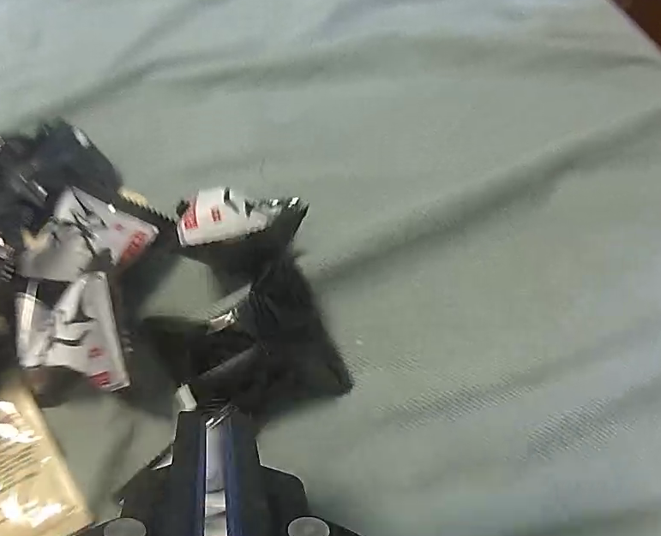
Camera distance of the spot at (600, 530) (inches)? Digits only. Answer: 6.4
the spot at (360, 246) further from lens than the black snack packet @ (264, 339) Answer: Yep
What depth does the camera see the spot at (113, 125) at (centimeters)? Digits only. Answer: 26.7
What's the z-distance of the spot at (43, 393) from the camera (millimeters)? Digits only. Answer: 182
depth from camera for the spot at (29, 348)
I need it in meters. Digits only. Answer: 0.166
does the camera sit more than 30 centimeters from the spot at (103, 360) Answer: Nope
